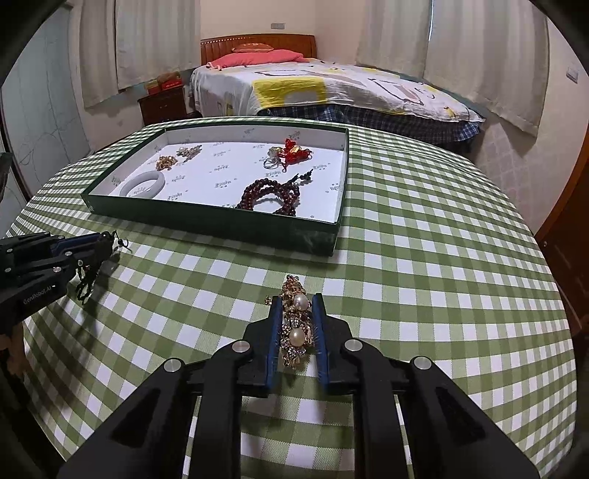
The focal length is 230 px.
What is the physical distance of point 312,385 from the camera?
0.111 meters

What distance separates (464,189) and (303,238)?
28.0cm

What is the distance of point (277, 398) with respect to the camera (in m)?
0.106

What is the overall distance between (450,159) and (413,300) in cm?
39.6

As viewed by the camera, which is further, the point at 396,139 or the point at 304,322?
the point at 396,139

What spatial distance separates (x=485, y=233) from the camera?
0.202 metres

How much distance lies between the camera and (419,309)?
0.144 meters

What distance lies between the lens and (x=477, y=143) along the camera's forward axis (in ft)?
3.407

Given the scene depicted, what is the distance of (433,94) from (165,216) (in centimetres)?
140.6

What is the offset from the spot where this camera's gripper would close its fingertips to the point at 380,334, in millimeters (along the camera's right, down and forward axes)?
(52, 20, 3)

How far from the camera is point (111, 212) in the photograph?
0.653 ft

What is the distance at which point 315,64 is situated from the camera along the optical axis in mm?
1412

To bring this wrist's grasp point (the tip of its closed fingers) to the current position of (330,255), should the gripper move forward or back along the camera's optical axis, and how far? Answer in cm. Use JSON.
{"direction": "forward", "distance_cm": 4.4}

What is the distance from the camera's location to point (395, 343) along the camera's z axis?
127 millimetres

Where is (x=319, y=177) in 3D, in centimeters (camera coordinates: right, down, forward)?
(2.4, -8.0, 25.0)

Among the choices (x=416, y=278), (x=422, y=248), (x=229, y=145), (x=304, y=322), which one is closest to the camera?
(x=304, y=322)

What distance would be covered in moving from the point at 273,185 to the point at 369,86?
735 millimetres

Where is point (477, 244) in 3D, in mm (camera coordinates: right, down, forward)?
(196, -3, 189)

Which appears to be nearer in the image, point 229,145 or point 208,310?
point 208,310

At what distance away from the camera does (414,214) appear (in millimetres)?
215

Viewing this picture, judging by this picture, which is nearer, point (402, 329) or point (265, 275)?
point (402, 329)

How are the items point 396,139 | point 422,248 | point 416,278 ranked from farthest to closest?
1. point 396,139
2. point 422,248
3. point 416,278

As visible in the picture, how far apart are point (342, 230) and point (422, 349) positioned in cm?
11.8

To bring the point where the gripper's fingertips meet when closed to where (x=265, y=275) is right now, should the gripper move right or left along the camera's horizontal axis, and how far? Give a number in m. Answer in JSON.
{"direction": "left", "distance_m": 0.025}

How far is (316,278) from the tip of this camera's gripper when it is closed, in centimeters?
3.8

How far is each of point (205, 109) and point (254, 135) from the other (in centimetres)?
126.1

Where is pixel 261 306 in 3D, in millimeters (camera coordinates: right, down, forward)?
(-24, 40, 146)
